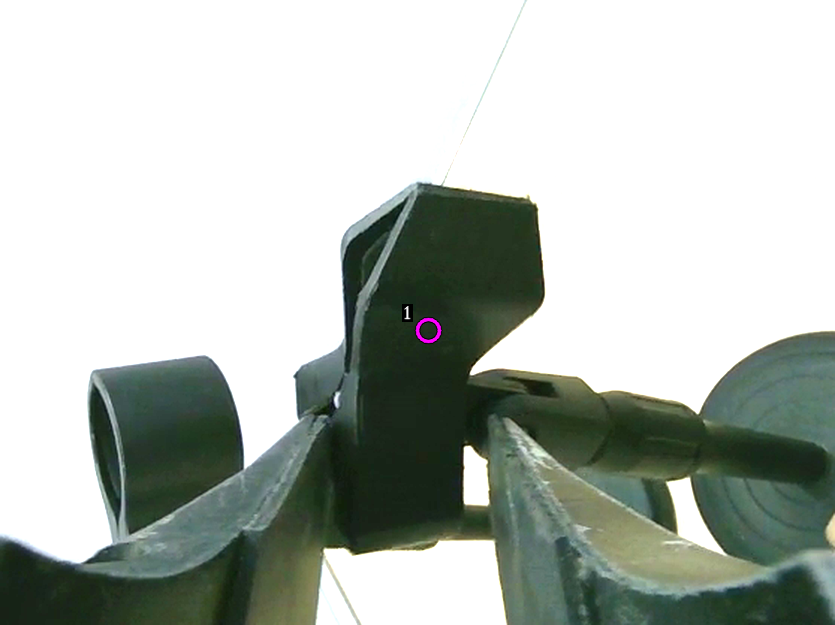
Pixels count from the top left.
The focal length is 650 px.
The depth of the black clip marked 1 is 0.13 m.
